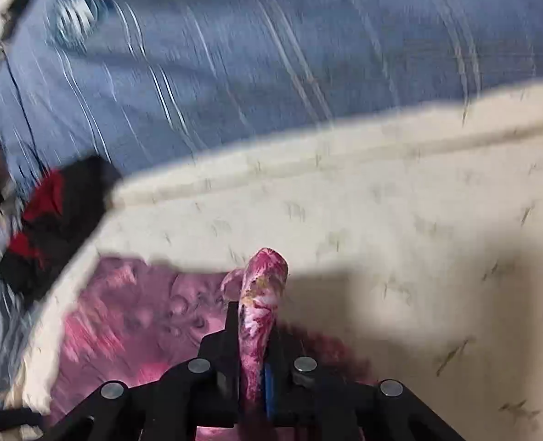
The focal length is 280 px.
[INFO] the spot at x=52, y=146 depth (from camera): 37.6 cm
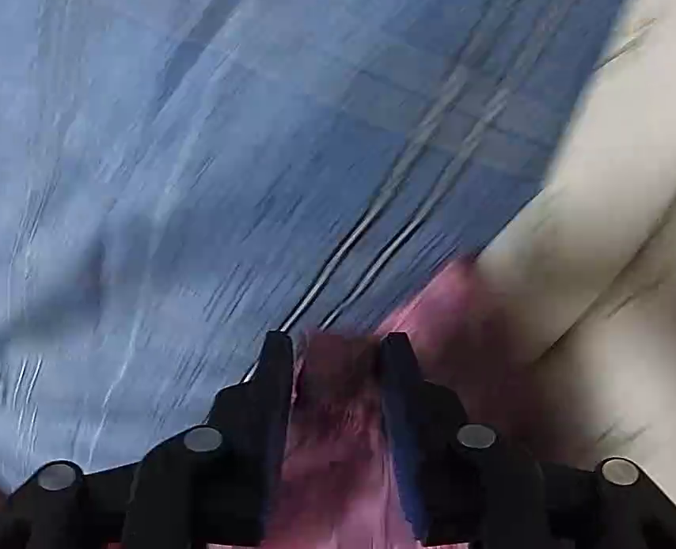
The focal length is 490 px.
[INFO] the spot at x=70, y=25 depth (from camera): 14.7 cm
